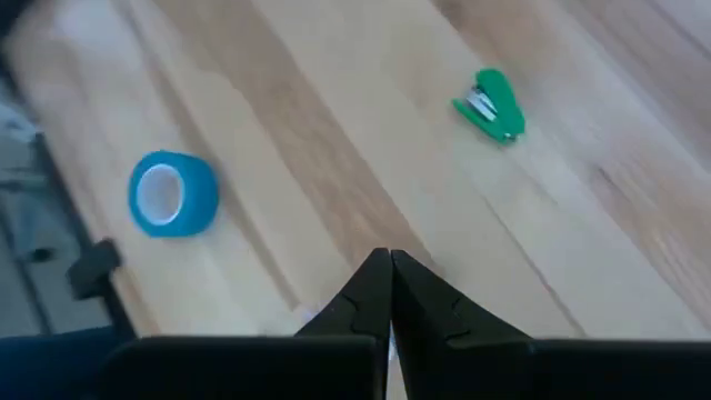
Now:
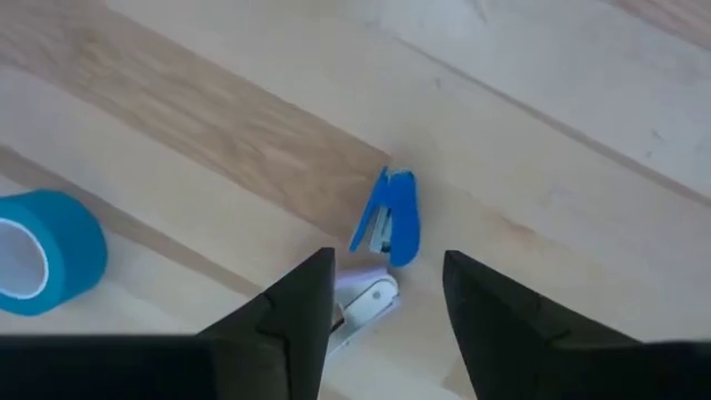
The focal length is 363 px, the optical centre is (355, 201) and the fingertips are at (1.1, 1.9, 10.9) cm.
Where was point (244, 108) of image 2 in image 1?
[355, 177]
